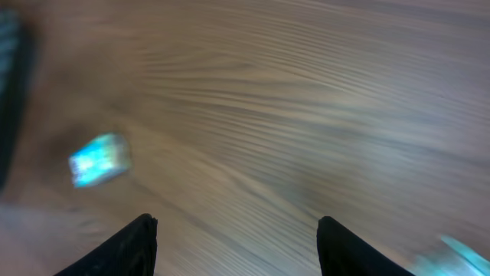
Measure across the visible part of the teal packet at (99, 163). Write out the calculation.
Real size ≈ 5.9 cm
Edge pixels: (89, 142), (107, 179)
Apparent size = √((107 − 89)² + (179 − 142)²) = 41 px
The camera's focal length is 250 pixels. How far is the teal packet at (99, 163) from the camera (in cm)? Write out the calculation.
Distance = focal length × real size ÷ apparent size = 250 × 5.9 ÷ 41 = 36.0 cm
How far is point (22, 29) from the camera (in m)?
0.399
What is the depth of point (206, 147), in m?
0.298
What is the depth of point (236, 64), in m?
0.292
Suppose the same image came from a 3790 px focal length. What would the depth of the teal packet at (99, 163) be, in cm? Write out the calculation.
Distance = focal length × real size ÷ apparent size = 3790 × 5.9 ÷ 41 = 545.4 cm
